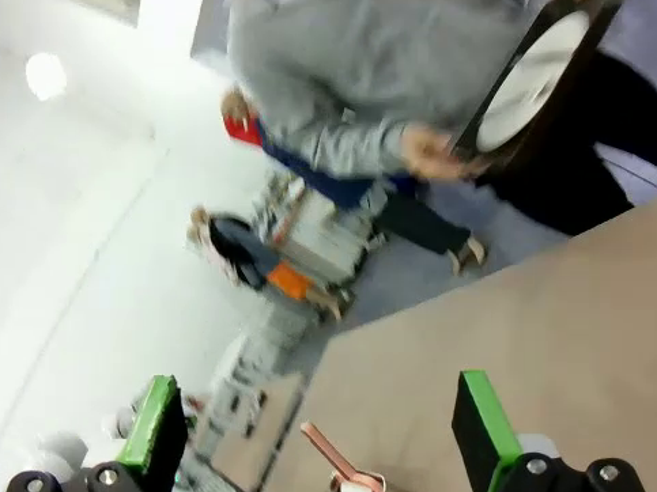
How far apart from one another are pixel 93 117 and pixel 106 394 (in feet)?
9.64

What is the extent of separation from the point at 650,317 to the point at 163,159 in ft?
17.63

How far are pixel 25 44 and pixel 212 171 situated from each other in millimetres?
2694

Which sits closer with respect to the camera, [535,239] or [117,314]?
[535,239]

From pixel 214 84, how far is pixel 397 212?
2639 millimetres

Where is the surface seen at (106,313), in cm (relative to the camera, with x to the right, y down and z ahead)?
(-217.6, 65.6, 449.3)

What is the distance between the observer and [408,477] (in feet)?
2.14

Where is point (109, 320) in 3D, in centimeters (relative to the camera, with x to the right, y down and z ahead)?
(-214.7, 72.2, 448.9)

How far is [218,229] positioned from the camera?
4361mm

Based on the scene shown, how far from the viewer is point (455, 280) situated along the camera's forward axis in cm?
293.6

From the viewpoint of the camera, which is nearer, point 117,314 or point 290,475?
point 290,475

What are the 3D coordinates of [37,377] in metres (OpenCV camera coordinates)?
(-2.700, 1.209, 3.923)

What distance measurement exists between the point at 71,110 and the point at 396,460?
17.369 ft

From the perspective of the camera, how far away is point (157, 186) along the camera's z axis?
5132mm

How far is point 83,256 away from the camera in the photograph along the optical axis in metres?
4.49

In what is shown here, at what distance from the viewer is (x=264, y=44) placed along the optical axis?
78.0 cm

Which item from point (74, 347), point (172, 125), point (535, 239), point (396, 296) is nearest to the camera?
point (535, 239)

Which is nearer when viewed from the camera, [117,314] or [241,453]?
[241,453]

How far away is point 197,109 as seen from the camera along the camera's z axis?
4.77 m

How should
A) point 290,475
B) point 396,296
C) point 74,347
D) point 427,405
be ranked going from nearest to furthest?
point 427,405 < point 290,475 < point 396,296 < point 74,347

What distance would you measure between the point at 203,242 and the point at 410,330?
12.978 ft

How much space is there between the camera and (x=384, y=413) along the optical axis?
32.81 inches

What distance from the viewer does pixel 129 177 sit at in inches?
196.02
